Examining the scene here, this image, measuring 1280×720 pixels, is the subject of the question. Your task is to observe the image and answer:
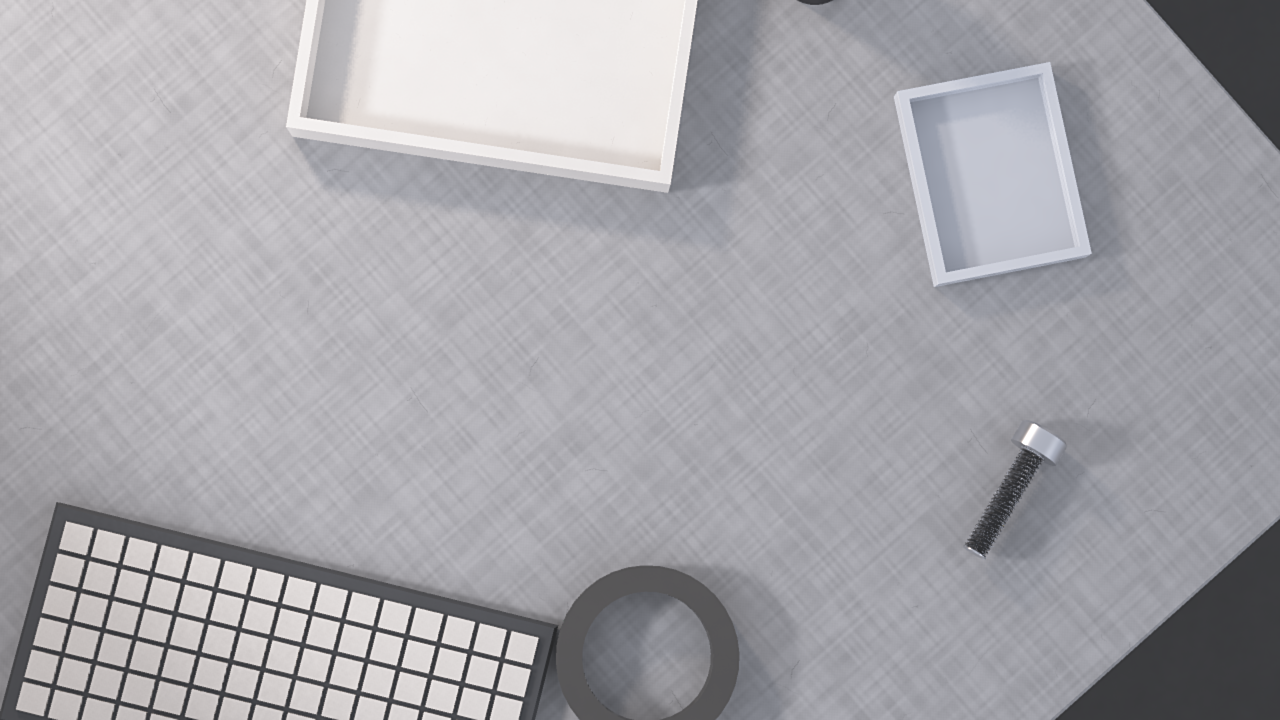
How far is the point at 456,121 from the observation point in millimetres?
1399

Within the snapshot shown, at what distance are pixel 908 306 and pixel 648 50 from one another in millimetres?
219

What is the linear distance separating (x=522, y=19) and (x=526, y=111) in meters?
0.056

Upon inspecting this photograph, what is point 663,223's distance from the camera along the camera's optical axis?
140.0 cm

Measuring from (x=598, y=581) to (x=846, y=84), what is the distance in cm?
33.4

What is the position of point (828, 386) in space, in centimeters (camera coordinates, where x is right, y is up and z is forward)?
(11.2, -1.6, 139.5)

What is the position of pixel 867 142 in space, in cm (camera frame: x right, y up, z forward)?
(13.7, 13.1, 140.8)

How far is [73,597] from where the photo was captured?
4.439 ft

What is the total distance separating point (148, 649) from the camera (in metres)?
1.352

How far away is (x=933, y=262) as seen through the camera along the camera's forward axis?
138.8 centimetres

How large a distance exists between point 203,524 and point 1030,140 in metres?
0.543

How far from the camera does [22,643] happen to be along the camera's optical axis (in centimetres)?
135.3

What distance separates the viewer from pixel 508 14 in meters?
1.405

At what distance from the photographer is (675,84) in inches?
54.17

